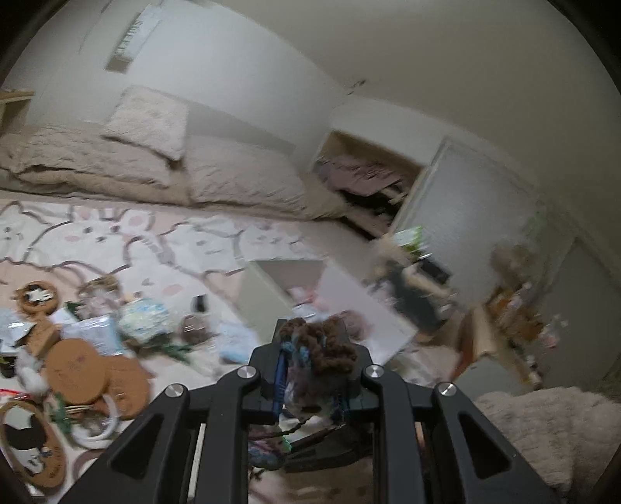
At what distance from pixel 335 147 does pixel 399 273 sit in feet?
4.612

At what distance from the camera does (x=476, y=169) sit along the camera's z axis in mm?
1031

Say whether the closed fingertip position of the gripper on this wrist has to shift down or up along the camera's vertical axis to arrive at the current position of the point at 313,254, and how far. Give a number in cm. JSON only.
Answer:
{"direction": "up", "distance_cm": 7.6}

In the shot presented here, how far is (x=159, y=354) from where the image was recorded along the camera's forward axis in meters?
0.301

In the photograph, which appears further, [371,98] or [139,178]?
[371,98]

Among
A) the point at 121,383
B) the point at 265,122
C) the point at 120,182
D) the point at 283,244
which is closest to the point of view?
the point at 121,383

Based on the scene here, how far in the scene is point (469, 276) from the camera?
1.116m

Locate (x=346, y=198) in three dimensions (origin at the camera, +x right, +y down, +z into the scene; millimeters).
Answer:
(278, -472, 1633)

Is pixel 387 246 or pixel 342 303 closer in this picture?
pixel 342 303

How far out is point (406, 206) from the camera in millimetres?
1312

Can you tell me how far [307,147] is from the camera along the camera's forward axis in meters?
1.619

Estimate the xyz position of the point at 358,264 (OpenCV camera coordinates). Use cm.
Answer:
(23.3, 0.0, 107.1)

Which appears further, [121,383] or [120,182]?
[120,182]

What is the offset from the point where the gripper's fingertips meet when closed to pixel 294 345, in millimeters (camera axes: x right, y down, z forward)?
(-5, -2, -38)

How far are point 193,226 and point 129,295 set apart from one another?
0.382 metres

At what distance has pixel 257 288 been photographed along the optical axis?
43.6 centimetres

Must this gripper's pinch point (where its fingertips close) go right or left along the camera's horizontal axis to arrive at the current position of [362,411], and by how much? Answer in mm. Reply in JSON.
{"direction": "right", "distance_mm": 18}

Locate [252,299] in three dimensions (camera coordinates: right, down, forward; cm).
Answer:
(-10.8, 6.8, 45.1)

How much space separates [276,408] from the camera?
66mm

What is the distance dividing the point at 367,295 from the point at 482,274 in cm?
96.4

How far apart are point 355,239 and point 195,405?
144.3 cm

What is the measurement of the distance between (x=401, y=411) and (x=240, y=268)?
0.623 m

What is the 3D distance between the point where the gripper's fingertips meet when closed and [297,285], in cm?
48.6

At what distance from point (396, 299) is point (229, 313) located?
522 millimetres

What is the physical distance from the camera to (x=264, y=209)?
109.7 centimetres

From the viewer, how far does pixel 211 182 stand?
2.885 feet

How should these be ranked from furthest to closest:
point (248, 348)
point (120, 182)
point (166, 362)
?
point (120, 182) → point (248, 348) → point (166, 362)
